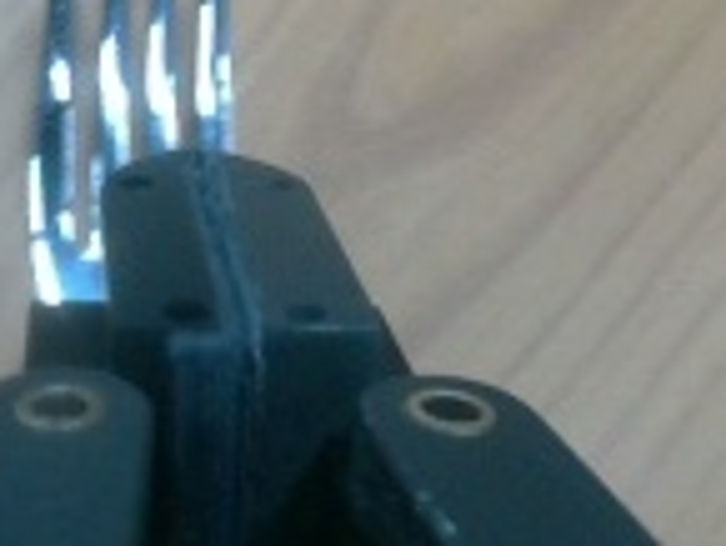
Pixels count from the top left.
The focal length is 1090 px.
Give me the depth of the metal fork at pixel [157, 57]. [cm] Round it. The metal fork at pixel [157, 57] sits about 13cm away.
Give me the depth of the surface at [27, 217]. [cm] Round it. The surface at [27, 217] sits about 12cm away.
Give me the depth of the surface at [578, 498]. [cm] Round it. The surface at [578, 498] sits about 7cm away.
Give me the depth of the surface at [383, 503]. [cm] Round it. The surface at [383, 503] sits about 8cm away.
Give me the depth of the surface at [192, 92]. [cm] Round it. The surface at [192, 92] sits about 13cm away.
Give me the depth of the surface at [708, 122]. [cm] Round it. The surface at [708, 122] sits about 17cm away.
